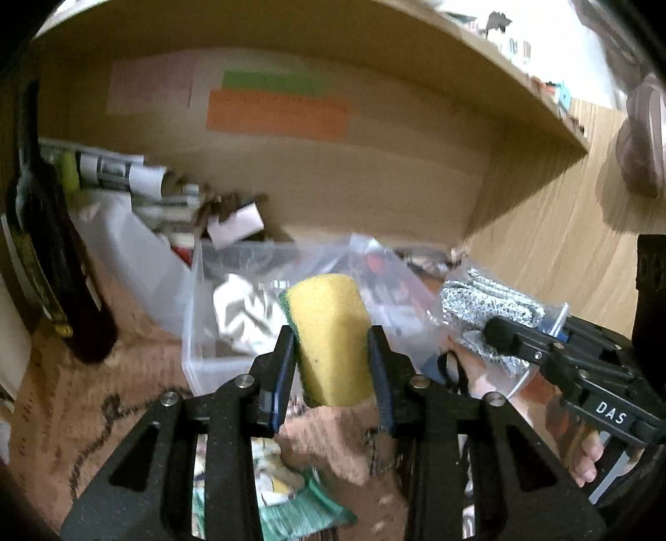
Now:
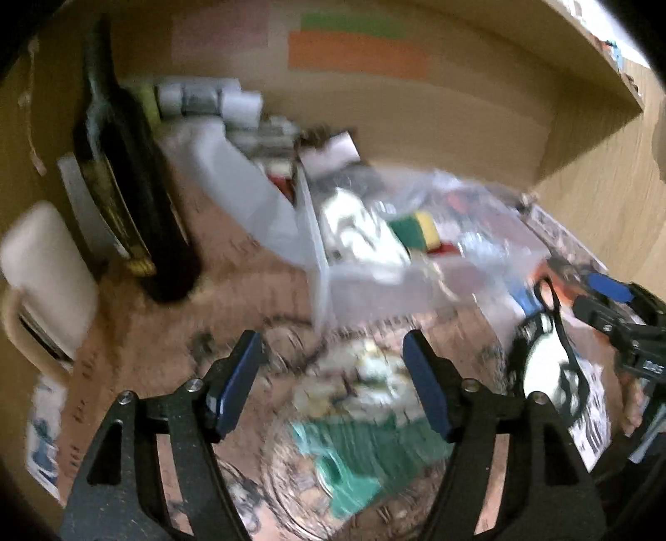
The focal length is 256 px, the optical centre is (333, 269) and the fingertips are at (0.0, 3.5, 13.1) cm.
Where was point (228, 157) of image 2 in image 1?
[134, 231]
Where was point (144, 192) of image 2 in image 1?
[61, 264]
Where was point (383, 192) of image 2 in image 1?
[289, 261]
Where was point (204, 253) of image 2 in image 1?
[115, 320]
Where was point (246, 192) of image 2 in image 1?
[148, 267]
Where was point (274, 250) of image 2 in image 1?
[167, 328]
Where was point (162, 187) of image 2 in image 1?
[76, 259]
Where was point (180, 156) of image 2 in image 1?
[91, 229]
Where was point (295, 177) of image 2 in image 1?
[193, 255]
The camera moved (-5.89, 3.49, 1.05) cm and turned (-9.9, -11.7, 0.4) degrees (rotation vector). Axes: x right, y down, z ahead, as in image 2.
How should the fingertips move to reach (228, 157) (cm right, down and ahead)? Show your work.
In image 1: (134, 231)
Lens distortion: too large to triangulate
Estimated depth ~ 22.7 cm
Right of the camera ~ -10.6 cm
Down from the camera ~ -11.3 cm
Offset = (right, down, depth) - fingertips = (-10.6, -11.3, 22.7) - (0.0, 3.5, 13.1) = (-10.6, -14.8, 9.6) cm
Between the fingers? no
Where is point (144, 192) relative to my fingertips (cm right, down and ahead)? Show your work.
In image 1: (61, 264)
Lens distortion: too large to triangulate
Estimated depth ~ 16.0 cm
Right of the camera ~ -15.4 cm
Down from the camera ~ -6.2 cm
Offset = (right, down, depth) - fingertips = (-15.4, -6.2, 16.0) - (0.0, 3.5, 13.1) = (-15.4, -9.7, 2.9) cm
Between the fingers? no
